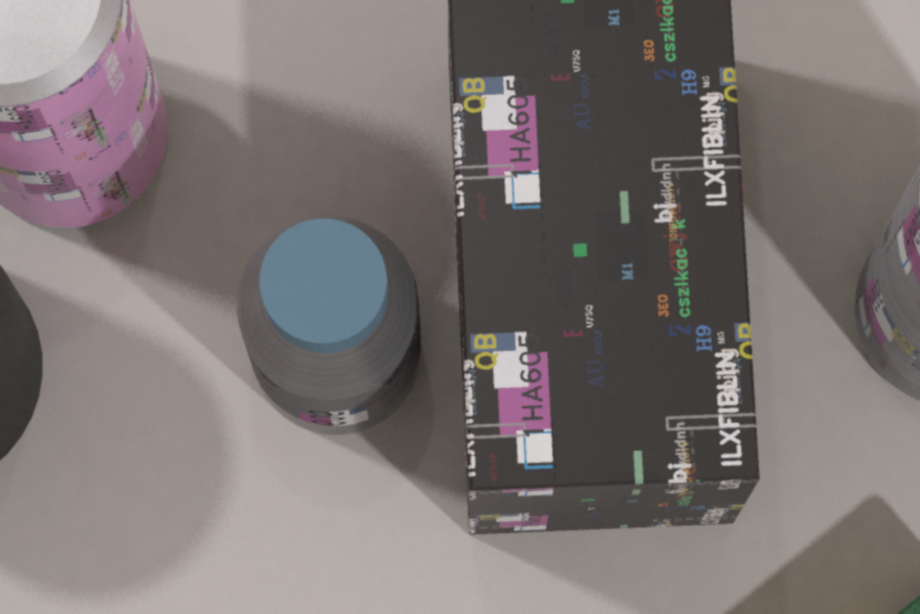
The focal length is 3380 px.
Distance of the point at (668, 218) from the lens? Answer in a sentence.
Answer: It's about 81.0cm away.
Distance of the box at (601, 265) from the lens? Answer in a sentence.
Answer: It's about 80.8cm away.
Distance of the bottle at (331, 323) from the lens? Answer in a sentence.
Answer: It's about 79.5cm away.
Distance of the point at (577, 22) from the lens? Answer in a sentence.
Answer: It's about 81.9cm away.
